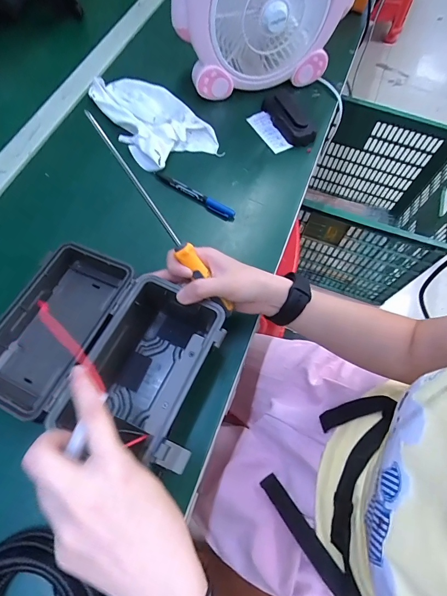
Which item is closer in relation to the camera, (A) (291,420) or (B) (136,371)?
(B) (136,371)

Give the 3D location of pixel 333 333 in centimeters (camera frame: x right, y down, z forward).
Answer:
(13.4, 4.3, 41.8)

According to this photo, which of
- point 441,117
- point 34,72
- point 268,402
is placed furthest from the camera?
point 441,117

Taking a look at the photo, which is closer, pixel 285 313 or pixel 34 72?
pixel 285 313

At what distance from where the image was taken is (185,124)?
52.9cm

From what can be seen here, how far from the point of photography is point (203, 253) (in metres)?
0.373

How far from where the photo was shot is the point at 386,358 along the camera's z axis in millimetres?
423

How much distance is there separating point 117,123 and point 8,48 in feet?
1.424

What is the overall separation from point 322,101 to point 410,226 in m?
0.709

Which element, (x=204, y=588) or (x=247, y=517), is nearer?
(x=204, y=588)

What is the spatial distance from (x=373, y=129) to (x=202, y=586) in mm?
1143

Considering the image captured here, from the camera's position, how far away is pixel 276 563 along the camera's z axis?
438mm

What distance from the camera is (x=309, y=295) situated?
0.391 meters

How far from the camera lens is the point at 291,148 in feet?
1.795

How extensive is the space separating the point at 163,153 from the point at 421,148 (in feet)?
2.902

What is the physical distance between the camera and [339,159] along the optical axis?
1.151 metres

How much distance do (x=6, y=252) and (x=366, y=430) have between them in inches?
26.13

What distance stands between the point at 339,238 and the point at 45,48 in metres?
0.825

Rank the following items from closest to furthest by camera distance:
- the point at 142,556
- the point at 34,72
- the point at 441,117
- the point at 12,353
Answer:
the point at 142,556 → the point at 12,353 → the point at 34,72 → the point at 441,117

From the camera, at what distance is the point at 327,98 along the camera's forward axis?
0.590m

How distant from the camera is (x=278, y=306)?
39.4 cm

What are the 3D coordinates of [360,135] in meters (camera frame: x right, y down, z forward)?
(0.414, -0.494, 1.041)

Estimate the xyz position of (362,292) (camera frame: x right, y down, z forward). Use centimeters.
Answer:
(47.0, -1.9, 116.0)
